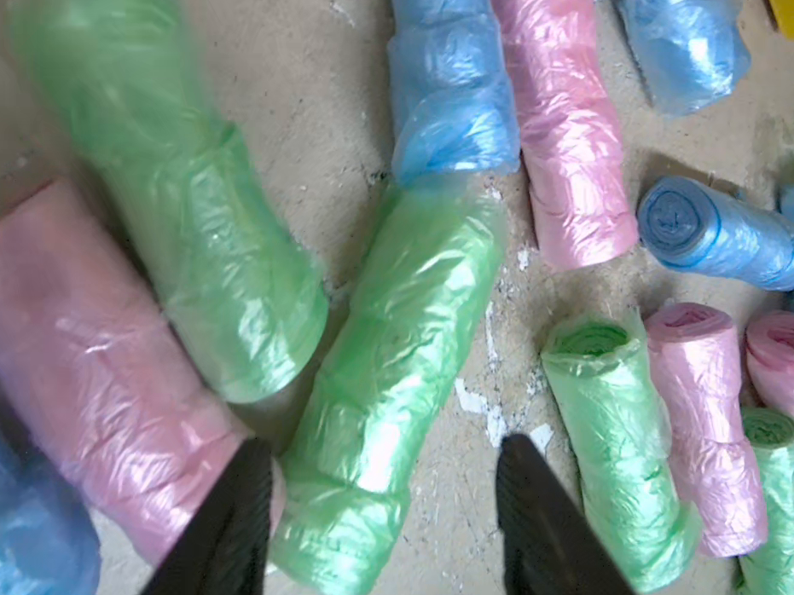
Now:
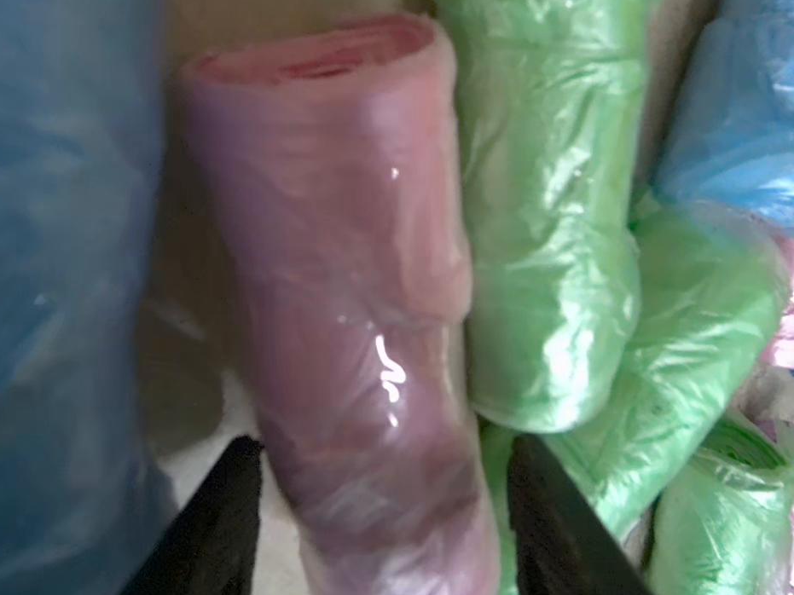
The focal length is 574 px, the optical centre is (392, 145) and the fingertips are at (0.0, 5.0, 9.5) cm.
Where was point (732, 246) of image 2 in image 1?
[433, 199]
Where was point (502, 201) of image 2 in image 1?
[159, 256]
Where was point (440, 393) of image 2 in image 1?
[162, 381]
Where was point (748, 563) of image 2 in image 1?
[628, 435]
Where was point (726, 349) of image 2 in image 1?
[436, 276]
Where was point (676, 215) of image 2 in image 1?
[398, 191]
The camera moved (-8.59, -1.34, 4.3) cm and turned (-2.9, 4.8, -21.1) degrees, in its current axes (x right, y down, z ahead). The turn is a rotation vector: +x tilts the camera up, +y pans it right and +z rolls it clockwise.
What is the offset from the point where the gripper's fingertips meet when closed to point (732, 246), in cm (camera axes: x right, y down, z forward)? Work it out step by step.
Same point in image 1: (433, 199)
Lens distortion: small
Corrected for the turn = (433, 199) rotated by (2.9, -4.8, 21.1) degrees = (369, 173)
Shift in x = 369 - 732 = -363 px
Pixels from centre = 369 - 392 = -23 px
Depth = (focal length * move right - pixels from centre * move ahead) / shift = (574 * (-8.59) - (-23) * 4.3) / (-363) = (-4930.66 - (-98.9)) / (-363) = -4831.76 / (-363) = 13.3 cm
Right of the camera = (x - centre x) * depth / focal length = (732 - 392) * 13.3 / 574 = 7.9 cm
Down from the camera = (y - centre y) * depth / focal length = (246 - 145) * 13.3 / 574 = 2.3 cm
From the fingertips = (right, down, depth) - fingertips = (7.9, 2.3, 13.3) - (0.0, 5.0, 9.5) = (7.9, -2.7, 3.8) cm
Is that point where the fingertips would close? no
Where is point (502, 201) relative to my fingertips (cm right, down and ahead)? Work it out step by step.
Same point in image 1: (159, 256)
Lens distortion: small
Corrected for the turn = (159, 256) rotated by (2.9, -4.8, 21.1) degrees = (83, 127)
Shift in x = 83 - 502 = -419 px
Pixels from centre = 83 - 392 = -309 px
Depth = (focal length * move right - pixels from centre * move ahead) / shift = (574 * (-8.59) - (-309) * 4.3) / (-419) = (-4930.66 - (-1328.7)) / (-419) = -3601.96 / (-419) = 8.6 cm
Right of the camera = (x - centre x) * depth / focal length = (502 - 392) * 8.6 / 574 = 1.6 cm
Down from the camera = (y - centre y) * depth / focal length = (201 - 145) * 8.6 / 574 = 0.8 cm
From the fingertips = (right, down, depth) - fingertips = (1.6, 0.8, 8.6) - (0.0, 5.0, 9.5) = (1.6, -4.2, -0.9) cm
Is that point where the fingertips would close? no
